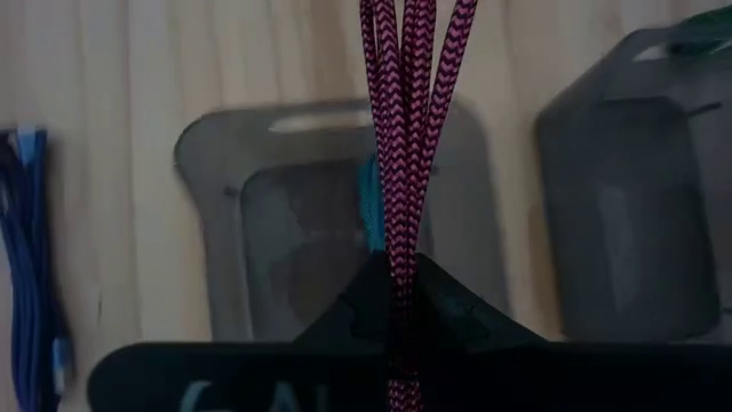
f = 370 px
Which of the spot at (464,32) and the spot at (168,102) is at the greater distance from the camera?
the spot at (168,102)
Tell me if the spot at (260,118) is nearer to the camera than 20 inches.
yes
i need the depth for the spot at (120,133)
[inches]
8.9 inches
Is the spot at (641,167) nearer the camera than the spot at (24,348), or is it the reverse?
the spot at (24,348)
